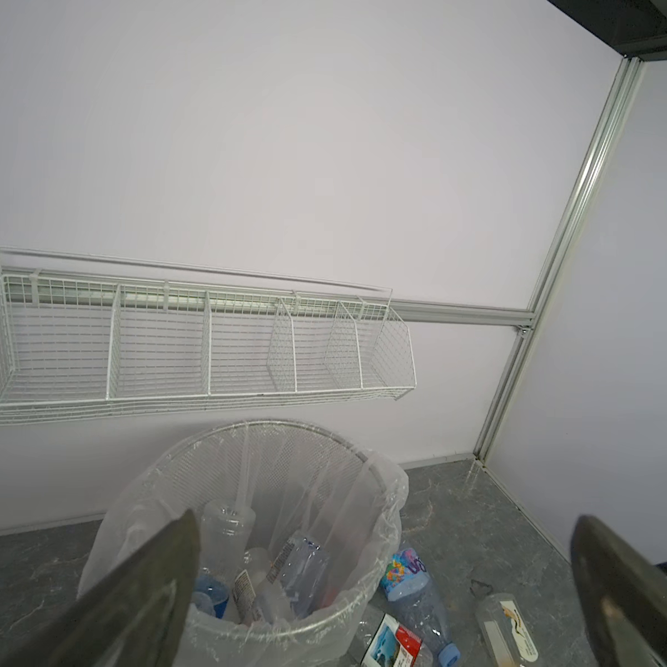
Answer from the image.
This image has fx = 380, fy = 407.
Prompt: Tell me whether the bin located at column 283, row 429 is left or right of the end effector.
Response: left

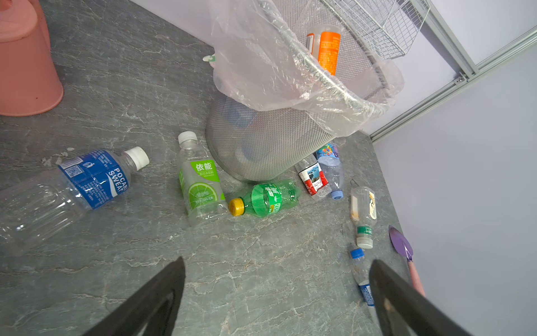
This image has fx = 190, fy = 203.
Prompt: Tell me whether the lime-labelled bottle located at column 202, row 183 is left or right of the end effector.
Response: left

